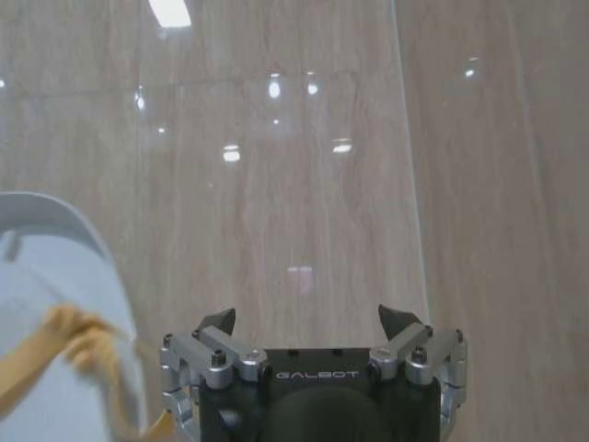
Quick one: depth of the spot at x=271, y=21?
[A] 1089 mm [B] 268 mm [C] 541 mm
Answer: [C] 541 mm
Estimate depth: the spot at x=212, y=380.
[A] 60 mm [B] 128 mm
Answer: [B] 128 mm
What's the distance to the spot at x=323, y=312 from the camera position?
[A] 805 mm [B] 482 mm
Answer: [B] 482 mm
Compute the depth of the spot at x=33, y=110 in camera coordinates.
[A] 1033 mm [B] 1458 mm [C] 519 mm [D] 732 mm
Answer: [C] 519 mm
